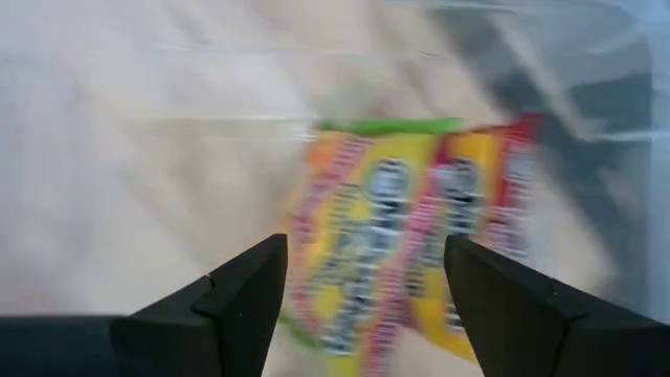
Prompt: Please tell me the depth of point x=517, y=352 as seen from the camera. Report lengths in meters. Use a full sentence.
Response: The distance between the lens and point x=517, y=352 is 0.071m.

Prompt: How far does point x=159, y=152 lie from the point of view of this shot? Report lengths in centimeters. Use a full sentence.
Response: Point x=159, y=152 has a depth from the camera of 22.9cm.

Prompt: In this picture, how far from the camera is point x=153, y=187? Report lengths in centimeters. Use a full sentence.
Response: Measured from the camera, point x=153, y=187 is 23.0cm away.

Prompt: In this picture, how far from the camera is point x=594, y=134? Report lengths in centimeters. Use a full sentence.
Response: Point x=594, y=134 is at a depth of 27.8cm.

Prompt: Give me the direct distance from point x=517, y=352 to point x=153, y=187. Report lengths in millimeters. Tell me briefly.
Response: Straight-line distance, point x=517, y=352 to point x=153, y=187: 229mm.

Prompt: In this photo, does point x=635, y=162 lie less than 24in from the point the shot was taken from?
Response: yes

